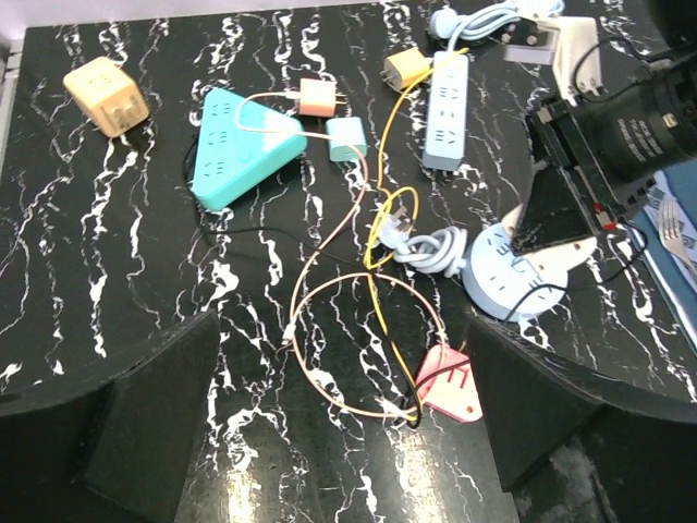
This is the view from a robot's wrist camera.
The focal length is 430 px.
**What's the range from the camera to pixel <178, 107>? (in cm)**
52.5 cm or so.

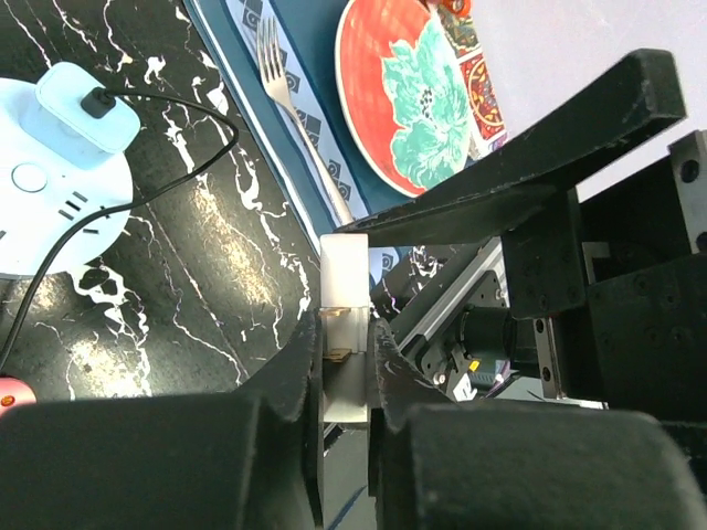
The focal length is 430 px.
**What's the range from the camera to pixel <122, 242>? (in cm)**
27.4 cm or so.

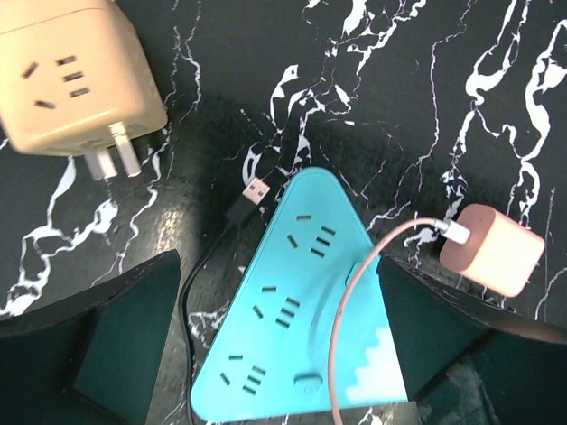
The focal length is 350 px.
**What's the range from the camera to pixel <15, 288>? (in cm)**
20.3 cm or so.

